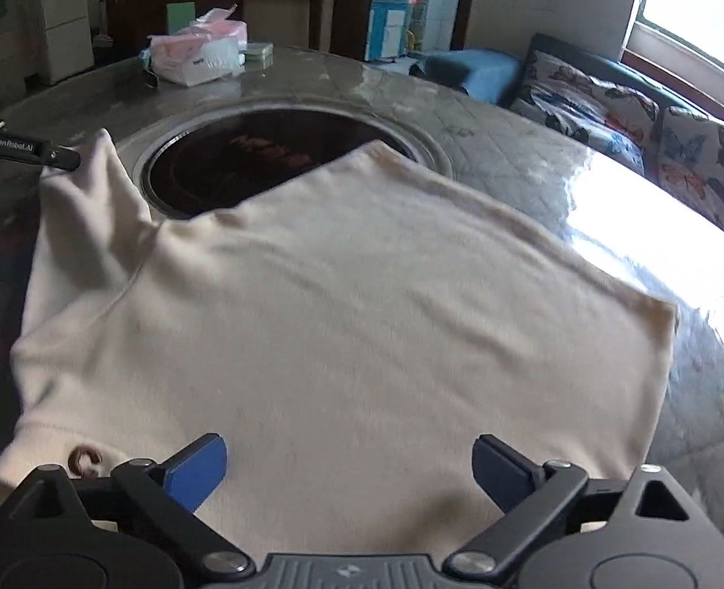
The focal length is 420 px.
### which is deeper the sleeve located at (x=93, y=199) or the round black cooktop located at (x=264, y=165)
The round black cooktop

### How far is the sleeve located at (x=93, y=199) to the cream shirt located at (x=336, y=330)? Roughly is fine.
22 cm

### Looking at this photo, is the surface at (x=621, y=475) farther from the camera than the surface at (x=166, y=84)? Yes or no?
No

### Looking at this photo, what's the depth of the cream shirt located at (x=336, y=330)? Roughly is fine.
20 cm

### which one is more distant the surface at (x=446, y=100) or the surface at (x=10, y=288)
The surface at (x=446, y=100)

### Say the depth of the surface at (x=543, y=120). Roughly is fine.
141 cm

